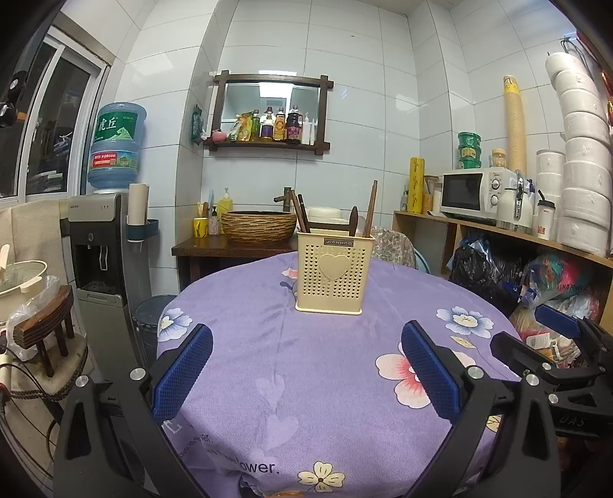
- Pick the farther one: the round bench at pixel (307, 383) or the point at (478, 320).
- The point at (478, 320).
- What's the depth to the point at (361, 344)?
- 34.9 centimeters.
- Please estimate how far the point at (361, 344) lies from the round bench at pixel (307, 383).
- 12.5 centimeters.
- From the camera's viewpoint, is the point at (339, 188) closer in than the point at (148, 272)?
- No.
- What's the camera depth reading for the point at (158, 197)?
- 92.5 centimeters.
